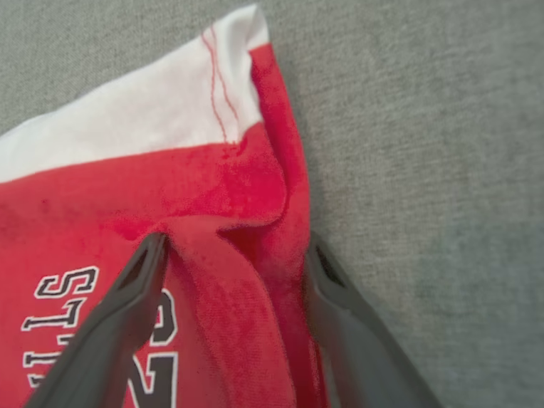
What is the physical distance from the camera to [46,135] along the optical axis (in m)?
0.105

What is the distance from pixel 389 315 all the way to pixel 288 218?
32 millimetres

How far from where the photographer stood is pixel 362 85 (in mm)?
94

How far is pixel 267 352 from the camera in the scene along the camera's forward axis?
0.282 ft

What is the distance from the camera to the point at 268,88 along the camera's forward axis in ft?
0.292

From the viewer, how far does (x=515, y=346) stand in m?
0.078

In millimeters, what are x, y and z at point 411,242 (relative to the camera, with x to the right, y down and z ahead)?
(32, 9, 86)

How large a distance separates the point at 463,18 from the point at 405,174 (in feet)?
0.127

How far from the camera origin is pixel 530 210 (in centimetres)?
8.0

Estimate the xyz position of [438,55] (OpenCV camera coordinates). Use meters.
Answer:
(0.039, -0.035, 0.089)

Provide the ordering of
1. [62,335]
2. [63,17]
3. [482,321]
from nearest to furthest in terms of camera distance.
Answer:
[482,321], [62,335], [63,17]

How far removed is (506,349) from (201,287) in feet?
0.225

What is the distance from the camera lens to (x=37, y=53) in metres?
0.139

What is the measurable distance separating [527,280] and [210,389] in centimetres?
7.6

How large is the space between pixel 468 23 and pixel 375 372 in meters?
0.080

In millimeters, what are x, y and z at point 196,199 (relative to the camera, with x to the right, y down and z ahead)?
(-21, -1, 97)

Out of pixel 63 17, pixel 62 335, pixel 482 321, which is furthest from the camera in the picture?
pixel 63 17

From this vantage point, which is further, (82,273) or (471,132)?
(82,273)

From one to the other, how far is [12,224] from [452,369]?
137mm

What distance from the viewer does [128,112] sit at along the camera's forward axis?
9.7 cm

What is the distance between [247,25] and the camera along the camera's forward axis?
8.5 cm

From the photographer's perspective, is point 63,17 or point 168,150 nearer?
point 168,150
